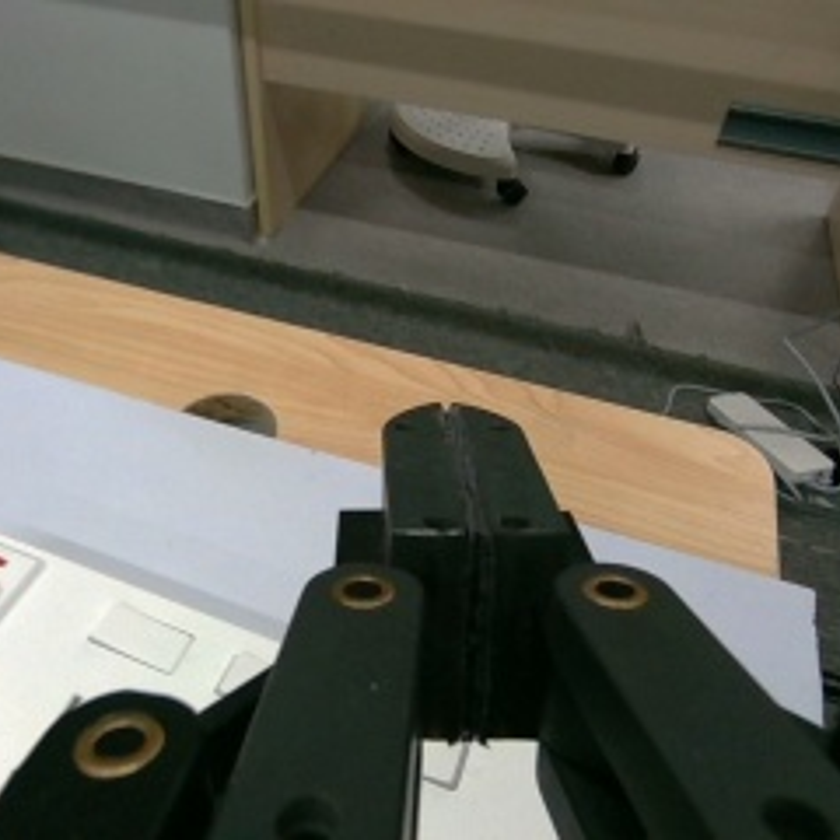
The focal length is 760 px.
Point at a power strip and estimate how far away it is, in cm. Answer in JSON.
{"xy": [806, 467], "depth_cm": 110.5}
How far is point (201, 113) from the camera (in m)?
1.420
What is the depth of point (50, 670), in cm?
22.4
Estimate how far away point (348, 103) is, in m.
1.812
